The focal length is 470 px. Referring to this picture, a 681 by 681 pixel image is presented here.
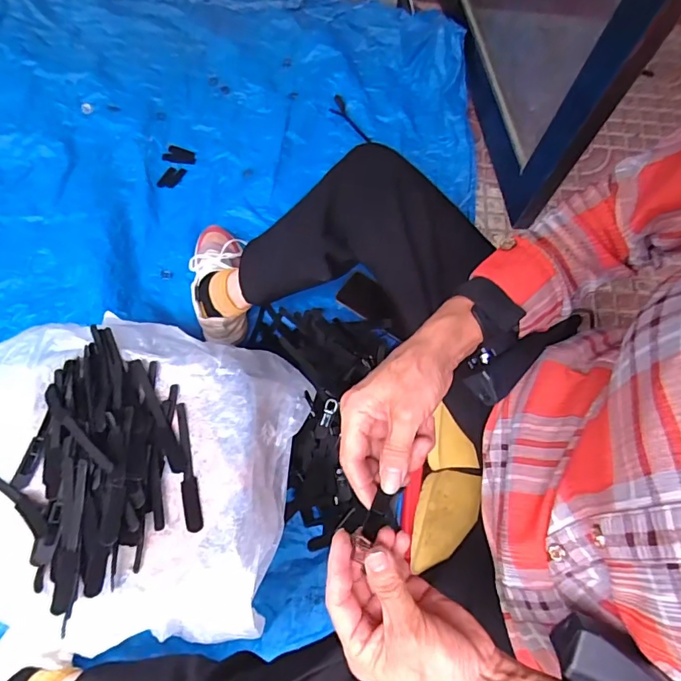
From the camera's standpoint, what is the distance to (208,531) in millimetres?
513

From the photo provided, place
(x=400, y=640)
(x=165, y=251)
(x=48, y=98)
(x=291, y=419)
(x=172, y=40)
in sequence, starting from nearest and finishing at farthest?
(x=400, y=640), (x=291, y=419), (x=165, y=251), (x=48, y=98), (x=172, y=40)

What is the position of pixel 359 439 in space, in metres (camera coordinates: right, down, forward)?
(0.013, 0.070, 0.331)

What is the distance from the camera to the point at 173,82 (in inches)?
42.21

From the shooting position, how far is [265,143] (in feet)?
3.344

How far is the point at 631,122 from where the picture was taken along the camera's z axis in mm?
1144

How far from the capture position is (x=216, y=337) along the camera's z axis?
31.39 inches

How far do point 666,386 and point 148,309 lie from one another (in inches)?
32.46

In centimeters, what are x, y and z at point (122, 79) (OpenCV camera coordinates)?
(-50.3, -60.4, 106.5)

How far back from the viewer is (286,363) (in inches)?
27.35

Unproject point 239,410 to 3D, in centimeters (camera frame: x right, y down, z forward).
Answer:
(-12.1, 8.3, 55.8)

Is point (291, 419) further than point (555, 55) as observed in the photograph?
No

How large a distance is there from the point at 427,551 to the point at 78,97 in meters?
1.130

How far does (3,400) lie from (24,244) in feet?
1.541

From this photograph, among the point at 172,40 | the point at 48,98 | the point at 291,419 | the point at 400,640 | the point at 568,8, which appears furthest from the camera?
the point at 568,8

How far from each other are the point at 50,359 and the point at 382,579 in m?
0.481

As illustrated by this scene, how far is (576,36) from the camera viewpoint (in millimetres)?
1180

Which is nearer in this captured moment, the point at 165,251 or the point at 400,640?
the point at 400,640

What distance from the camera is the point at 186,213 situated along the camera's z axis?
95.6 centimetres

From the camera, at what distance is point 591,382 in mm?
387

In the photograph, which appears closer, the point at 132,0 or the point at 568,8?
the point at 132,0

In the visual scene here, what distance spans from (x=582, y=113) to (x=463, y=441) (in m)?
0.516

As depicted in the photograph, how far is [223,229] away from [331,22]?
66.9cm
